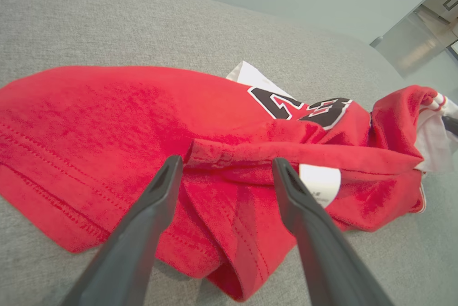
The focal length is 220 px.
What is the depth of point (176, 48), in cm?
20.3
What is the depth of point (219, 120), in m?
0.144
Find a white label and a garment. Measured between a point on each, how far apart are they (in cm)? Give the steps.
White label: at (320, 184), depth ≈ 12.0 cm
Garment: at (108, 132), depth ≈ 12.3 cm
Gap in the image plane ≈ 12.0 cm
Depth gap = 12.3 - 12.0 = 0.3 cm
Distance = sqrt(gap in the image plane^2 + depth gap^2) = sqrt(12.0^2 + 0.3^2) = 12.0 cm
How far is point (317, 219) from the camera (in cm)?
7.2
